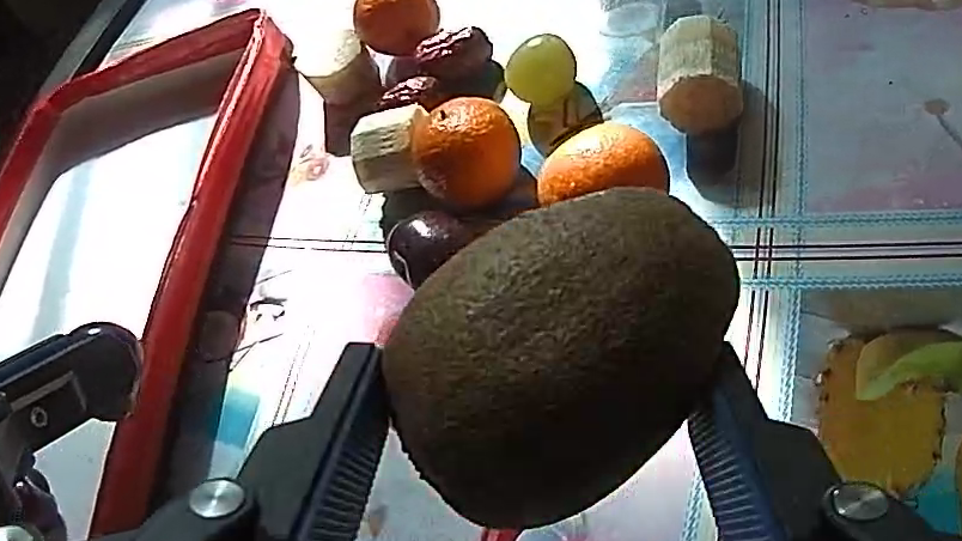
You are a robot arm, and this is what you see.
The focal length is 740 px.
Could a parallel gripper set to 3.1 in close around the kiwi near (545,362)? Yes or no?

yes

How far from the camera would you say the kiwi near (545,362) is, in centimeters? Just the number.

9.7

